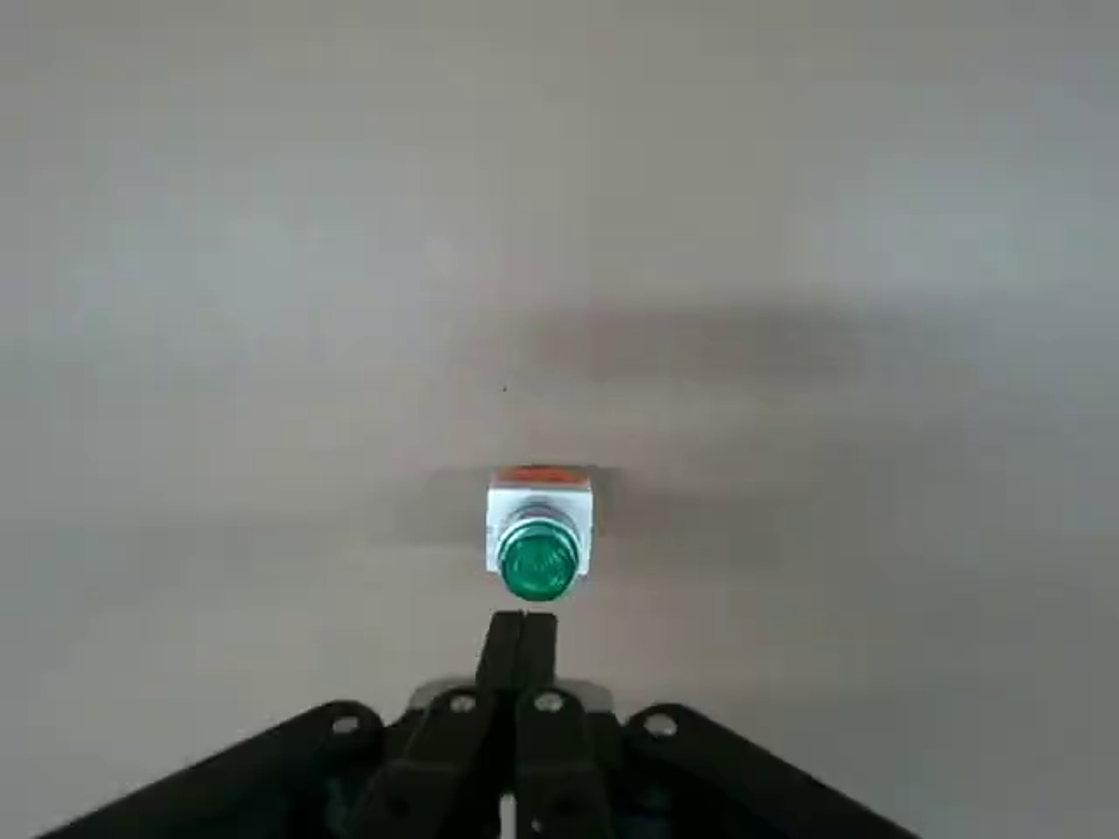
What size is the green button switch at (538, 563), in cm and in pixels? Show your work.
True size ≈ 2.5 cm
Edge pixels: (538, 520), (538, 600)
Size in the image = 600 − 520 = 80 px
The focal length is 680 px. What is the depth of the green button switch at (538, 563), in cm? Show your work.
Depth = focal length × true size ÷ size in the image = 680 × 2.5 ÷ 80 = 21.2 cm
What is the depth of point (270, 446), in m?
0.271
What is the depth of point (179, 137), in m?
0.250
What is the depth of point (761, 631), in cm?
29.1
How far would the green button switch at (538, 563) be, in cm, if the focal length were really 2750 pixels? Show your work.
Depth = focal length × true size ÷ size in the image = 2750 × 2.5 ÷ 80 = 85.9 cm
